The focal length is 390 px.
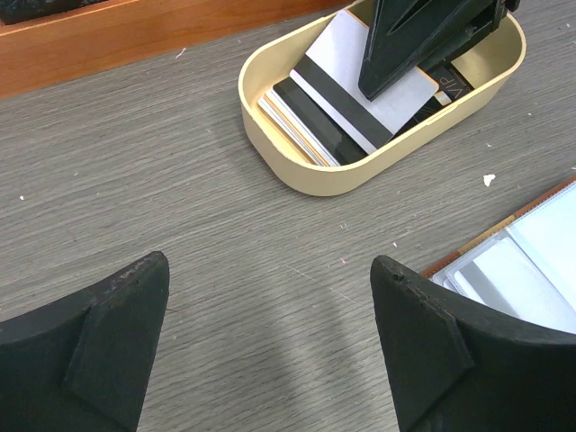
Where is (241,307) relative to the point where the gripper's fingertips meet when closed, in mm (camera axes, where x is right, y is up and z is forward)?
(-19, -34, 75)

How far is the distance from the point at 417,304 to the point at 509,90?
26.0 centimetres

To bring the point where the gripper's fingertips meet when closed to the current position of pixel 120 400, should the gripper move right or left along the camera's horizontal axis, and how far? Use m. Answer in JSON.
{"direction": "left", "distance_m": 0.037}

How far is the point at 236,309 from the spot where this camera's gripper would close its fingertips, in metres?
0.085

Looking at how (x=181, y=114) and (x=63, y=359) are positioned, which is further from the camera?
(x=181, y=114)

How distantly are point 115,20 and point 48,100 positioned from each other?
7.7 cm

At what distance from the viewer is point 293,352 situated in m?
0.215

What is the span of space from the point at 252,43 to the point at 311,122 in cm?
9.6

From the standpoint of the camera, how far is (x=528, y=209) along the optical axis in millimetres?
252

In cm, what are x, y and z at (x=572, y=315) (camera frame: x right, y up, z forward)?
(15.5, -5.4, 21.4)

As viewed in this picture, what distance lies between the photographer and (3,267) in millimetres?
226

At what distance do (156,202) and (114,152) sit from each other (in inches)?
1.92

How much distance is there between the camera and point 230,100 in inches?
10.99

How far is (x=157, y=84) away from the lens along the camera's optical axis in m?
0.282

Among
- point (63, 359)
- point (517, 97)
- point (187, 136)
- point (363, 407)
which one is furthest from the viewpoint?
point (517, 97)

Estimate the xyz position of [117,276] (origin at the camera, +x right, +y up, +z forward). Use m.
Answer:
(-0.051, -0.018, 0.114)

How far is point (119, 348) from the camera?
10.0 cm

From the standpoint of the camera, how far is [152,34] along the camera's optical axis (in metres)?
0.273

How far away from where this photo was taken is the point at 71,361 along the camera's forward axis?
0.250 ft

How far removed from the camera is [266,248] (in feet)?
0.781

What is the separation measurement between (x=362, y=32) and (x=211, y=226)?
155 mm

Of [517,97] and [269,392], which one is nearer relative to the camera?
[269,392]

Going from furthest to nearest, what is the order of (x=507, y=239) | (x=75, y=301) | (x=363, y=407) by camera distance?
(x=507, y=239) > (x=363, y=407) > (x=75, y=301)

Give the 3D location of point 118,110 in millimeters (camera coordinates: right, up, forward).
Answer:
(-121, 75, 272)

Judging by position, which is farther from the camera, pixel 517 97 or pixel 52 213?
pixel 517 97

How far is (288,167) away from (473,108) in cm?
13.9

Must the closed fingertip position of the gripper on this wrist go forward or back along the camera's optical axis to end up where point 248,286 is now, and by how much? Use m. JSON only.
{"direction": "forward", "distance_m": 0.079}
